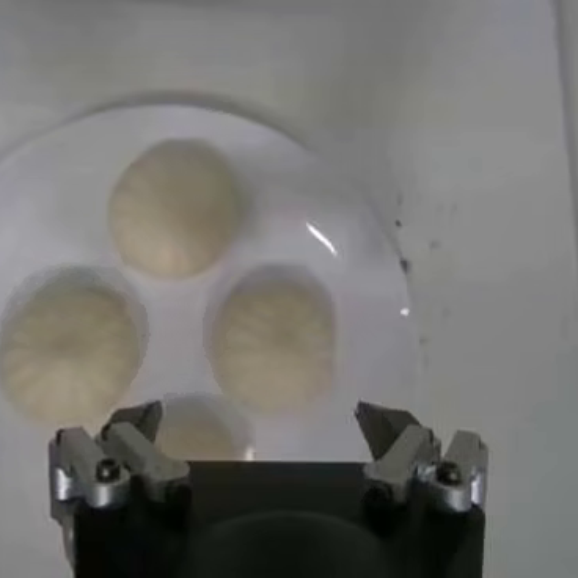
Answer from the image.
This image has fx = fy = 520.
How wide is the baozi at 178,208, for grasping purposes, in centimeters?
roughly 8.5 cm

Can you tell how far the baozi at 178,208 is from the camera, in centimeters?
roughly 32.1 cm

